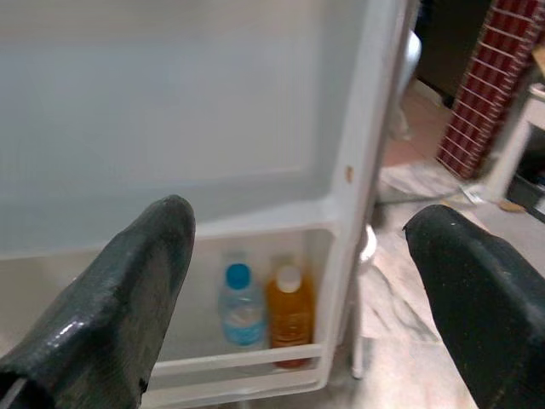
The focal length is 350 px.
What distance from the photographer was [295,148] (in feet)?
0.991

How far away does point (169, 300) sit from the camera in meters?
0.084

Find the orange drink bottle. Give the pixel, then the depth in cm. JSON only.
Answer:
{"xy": [289, 313], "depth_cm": 44.3}

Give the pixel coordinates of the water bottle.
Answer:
(239, 309)

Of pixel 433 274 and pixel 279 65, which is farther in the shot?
pixel 279 65

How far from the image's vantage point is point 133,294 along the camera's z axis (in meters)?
0.062

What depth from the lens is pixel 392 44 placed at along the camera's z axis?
0.195 meters

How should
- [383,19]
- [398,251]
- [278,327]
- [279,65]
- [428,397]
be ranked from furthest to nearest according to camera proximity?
1. [398,251]
2. [428,397]
3. [278,327]
4. [279,65]
5. [383,19]

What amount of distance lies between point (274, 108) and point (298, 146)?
0.043 m

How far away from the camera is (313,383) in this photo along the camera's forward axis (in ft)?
1.623

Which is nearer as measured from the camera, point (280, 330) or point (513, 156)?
point (280, 330)

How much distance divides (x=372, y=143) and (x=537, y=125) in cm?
106.5

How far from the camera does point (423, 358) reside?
80.9 centimetres

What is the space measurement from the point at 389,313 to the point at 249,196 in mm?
735

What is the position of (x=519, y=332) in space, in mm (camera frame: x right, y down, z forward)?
(43, 23, 59)

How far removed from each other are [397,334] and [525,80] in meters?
0.864

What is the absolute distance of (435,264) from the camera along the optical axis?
0.087 metres

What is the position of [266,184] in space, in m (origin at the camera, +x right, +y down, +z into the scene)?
(-0.003, -0.013, 0.320)

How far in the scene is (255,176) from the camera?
0.318 m
